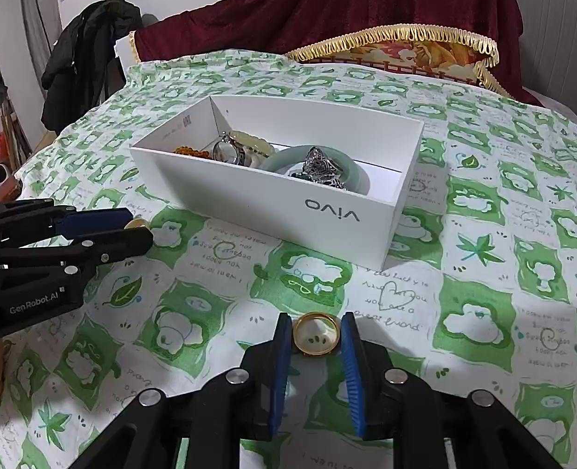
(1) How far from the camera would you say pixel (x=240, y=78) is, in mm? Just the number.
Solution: 399
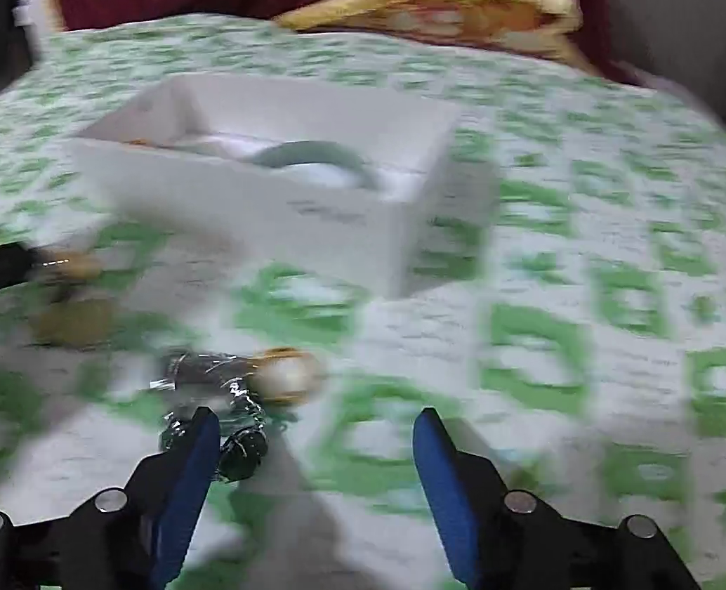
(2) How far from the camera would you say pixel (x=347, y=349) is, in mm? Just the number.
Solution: 150
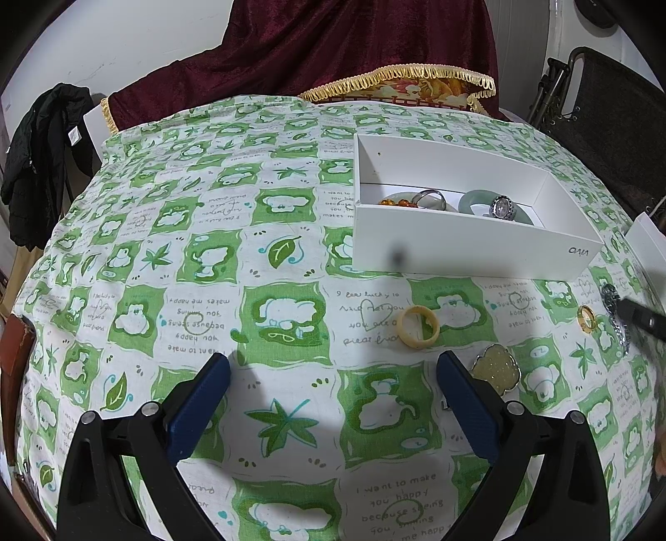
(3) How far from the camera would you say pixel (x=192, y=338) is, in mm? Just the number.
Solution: 116
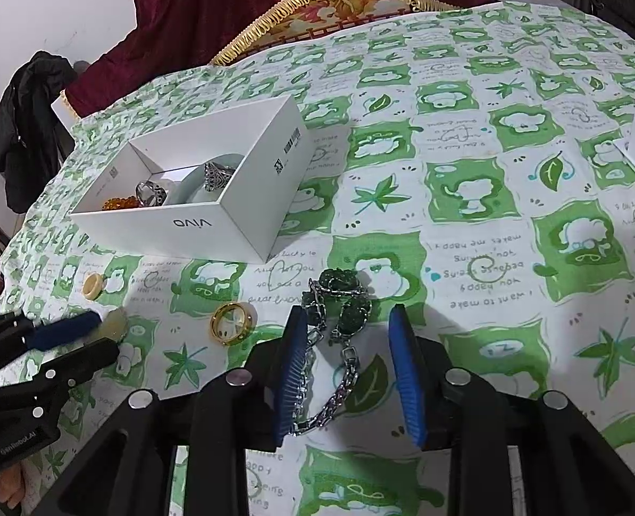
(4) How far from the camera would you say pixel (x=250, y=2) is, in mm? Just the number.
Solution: 358
